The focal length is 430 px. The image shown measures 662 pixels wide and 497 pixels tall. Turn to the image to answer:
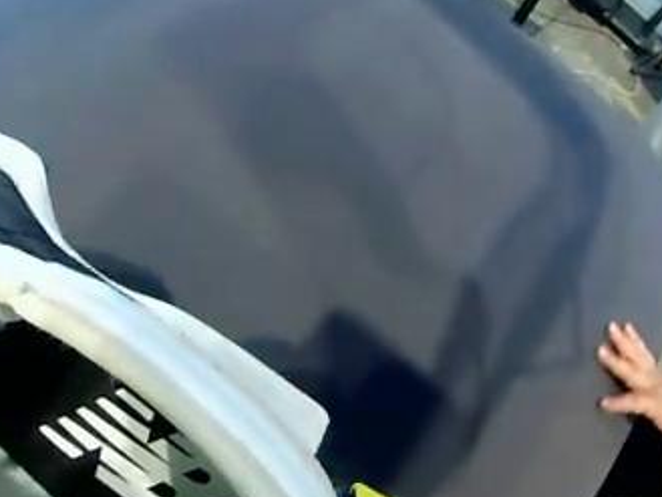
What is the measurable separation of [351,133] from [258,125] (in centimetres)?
9.6

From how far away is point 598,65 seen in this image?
167.1 cm

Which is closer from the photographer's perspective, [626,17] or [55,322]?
[55,322]

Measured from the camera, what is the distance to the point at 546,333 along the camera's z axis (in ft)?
1.30

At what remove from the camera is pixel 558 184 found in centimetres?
45.5

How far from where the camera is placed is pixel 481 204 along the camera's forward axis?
1.414ft

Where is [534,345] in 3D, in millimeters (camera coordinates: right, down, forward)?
(208, 92, 390)

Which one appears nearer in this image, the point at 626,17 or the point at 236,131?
the point at 236,131

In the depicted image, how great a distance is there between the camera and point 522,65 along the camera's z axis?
1.680 ft

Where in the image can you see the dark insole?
(125, 457)

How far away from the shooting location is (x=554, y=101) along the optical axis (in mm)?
499

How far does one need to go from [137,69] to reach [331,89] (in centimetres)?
23.2

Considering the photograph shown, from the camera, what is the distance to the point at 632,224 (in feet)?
1.50

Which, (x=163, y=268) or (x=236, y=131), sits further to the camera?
(x=236, y=131)

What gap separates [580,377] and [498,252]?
0.16 meters

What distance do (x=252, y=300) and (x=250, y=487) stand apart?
1.029 feet

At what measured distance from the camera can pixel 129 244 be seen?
377mm

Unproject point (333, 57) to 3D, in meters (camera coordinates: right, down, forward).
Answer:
(0.002, -0.229, 0.472)
